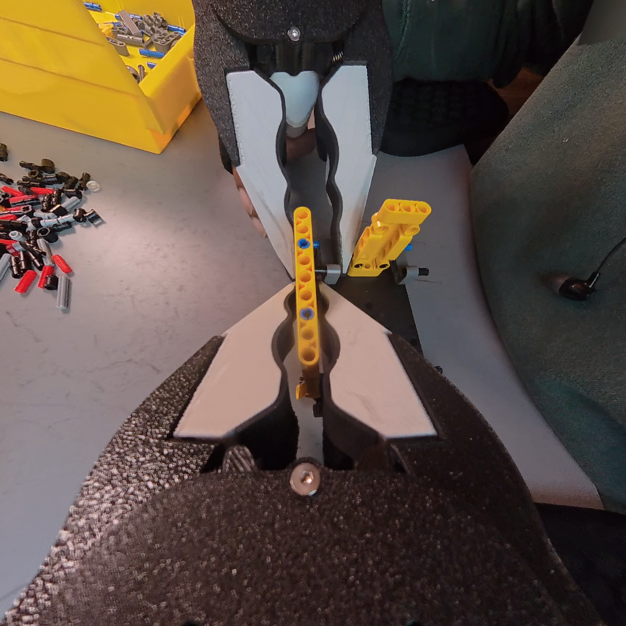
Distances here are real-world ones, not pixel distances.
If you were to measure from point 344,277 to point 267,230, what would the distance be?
0.180 feet

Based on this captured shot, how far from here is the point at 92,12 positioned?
294 mm

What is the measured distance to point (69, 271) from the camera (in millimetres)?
180

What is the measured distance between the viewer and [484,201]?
0.216 meters

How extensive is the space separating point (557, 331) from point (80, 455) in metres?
0.279

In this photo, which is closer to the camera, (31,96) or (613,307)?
(613,307)

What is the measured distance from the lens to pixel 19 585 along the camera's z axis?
120 millimetres

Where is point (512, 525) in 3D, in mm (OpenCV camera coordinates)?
(37, 40, 49)

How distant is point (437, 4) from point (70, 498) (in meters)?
0.402

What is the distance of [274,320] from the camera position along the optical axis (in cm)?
10.3

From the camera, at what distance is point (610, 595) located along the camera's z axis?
122 mm

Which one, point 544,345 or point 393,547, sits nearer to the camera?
point 393,547

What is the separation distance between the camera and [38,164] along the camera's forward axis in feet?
0.696

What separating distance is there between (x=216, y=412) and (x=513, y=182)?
24.5 centimetres

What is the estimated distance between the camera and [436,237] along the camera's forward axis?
0.729 feet

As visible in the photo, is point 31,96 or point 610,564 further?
point 31,96

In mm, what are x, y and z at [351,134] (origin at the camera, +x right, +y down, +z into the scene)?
(20, -91, 134)

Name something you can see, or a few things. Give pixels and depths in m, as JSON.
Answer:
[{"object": "yellow parts bin", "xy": [84, 84], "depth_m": 0.181}, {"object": "yellow block assembly", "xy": [389, 238], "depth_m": 0.138}, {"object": "baseplate", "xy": [372, 297], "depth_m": 0.160}]
